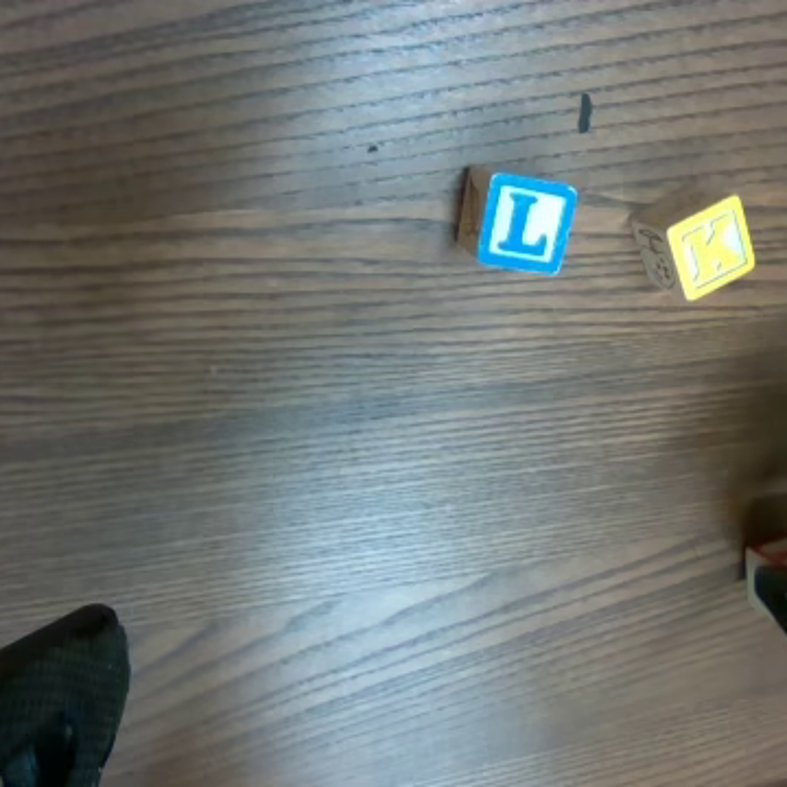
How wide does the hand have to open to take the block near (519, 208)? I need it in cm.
roughly 3.7 centimeters
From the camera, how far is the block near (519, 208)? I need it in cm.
Approximately 23.2 centimeters.
